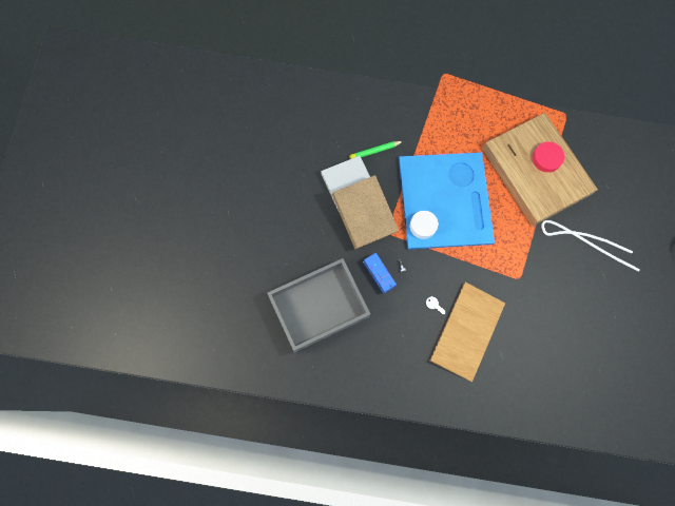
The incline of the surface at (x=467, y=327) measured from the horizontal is 8 deg.
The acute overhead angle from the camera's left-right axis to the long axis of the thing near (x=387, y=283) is 58 deg.
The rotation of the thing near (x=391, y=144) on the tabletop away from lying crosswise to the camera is 19 deg.
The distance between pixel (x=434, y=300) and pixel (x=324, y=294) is 19.4cm.
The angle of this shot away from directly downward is 15 deg.
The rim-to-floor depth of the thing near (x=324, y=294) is 2.6cm.
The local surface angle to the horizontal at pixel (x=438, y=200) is 0 deg.
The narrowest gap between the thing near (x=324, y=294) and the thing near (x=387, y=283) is 3.4cm.
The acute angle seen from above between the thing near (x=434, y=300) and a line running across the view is 50 deg.
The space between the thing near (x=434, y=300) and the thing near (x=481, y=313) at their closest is 0.9cm.
